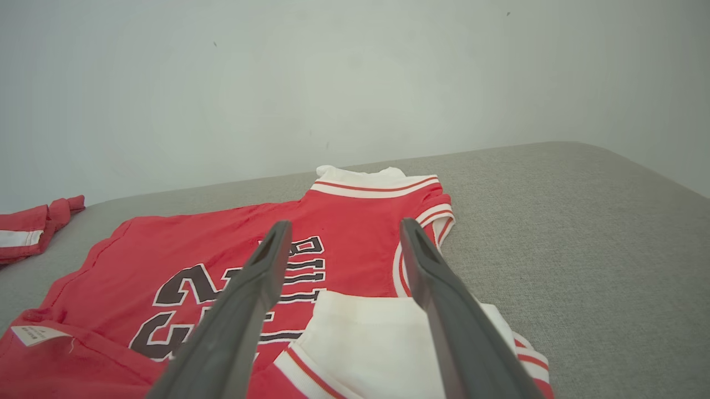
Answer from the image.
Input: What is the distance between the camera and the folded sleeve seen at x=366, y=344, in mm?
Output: approximately 182 mm
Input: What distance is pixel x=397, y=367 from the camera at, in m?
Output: approximately 0.167 m
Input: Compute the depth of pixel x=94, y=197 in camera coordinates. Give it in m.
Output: approximately 0.748 m
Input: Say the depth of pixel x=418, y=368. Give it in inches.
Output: approximately 6.5 in
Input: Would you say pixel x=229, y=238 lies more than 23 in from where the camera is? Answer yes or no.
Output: no
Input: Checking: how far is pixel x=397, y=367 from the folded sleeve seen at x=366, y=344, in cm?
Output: approximately 2.5 cm
